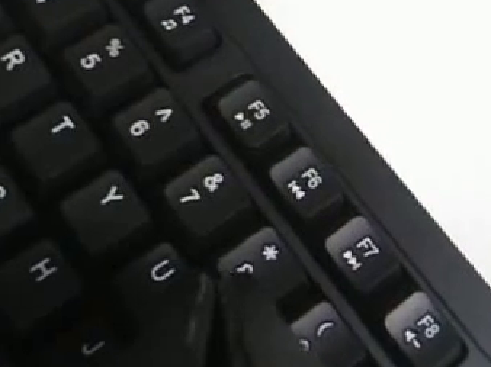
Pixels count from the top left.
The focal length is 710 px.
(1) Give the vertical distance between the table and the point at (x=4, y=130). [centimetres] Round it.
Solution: 2 centimeters.
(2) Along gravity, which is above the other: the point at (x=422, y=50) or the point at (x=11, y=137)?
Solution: The point at (x=11, y=137).
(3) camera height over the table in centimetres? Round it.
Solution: 16 centimeters.
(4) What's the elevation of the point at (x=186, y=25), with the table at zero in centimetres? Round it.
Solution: 2 centimeters.
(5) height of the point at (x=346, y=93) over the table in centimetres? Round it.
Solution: 0 centimeters.
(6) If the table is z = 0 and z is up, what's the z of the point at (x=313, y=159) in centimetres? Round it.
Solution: 2 centimeters.
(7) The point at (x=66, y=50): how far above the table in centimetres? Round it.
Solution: 2 centimeters.
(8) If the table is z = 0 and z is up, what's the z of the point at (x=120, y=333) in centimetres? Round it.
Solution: 2 centimeters.
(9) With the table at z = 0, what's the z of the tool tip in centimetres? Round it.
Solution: 4 centimeters.
